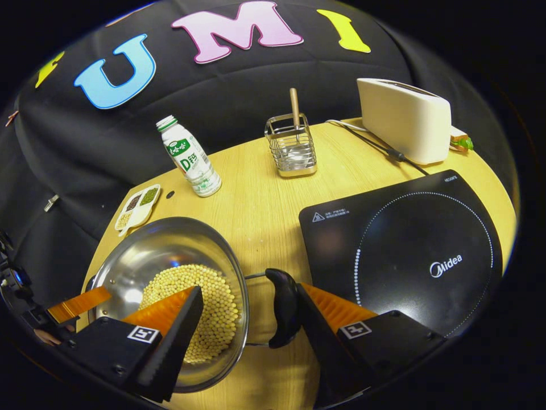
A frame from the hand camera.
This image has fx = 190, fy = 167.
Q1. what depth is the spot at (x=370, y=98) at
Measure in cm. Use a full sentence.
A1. The spot at (x=370, y=98) appears at a camera distance of 29.8 centimetres.

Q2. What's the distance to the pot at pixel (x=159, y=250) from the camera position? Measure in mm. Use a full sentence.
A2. Measured from the camera, the pot at pixel (x=159, y=250) is 227 millimetres away.

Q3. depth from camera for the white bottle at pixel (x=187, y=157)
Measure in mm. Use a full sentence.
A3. The white bottle at pixel (x=187, y=157) sits 300 millimetres from the camera.

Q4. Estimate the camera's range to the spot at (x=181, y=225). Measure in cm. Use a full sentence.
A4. Seen from the camera, the spot at (x=181, y=225) lies at a depth of 21.3 centimetres.

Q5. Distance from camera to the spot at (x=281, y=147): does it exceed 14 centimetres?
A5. Yes

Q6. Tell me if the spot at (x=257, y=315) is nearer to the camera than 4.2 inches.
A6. No

